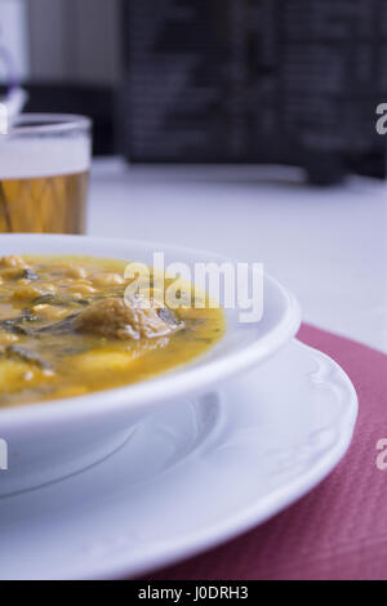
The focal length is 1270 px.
the piece of meat at pixel (125, 320) max extent: 0.047 m
farther from lens, the glass rim at pixel (50, 124) or the piece of meat at pixel (125, 320): the glass rim
distance from the glass rim at pixel (50, 124) to the piece of meat at pixel (125, 320): 0.415 m
